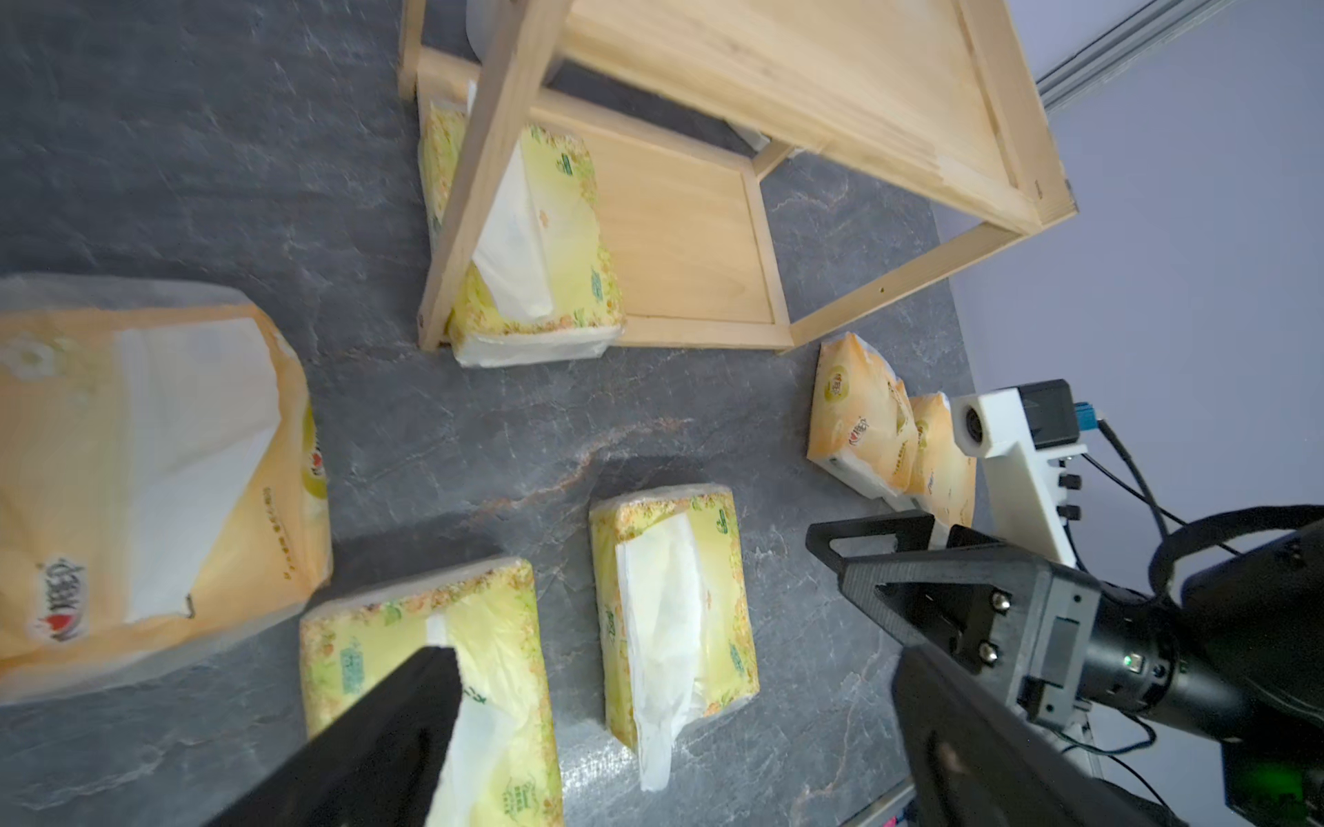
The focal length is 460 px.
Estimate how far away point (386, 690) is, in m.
0.082
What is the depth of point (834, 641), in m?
0.404
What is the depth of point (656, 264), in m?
0.365
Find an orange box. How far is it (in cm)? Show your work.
Position in the image: (144, 459)
Edge pixels: (165, 281), (165, 670)
Apparent size = 670 - 281 = 389 px
True size ≈ 14.5 cm
Distance from the camera = focal length * true size / apparent size = 460 * 14.5 / 389 = 17.1 cm
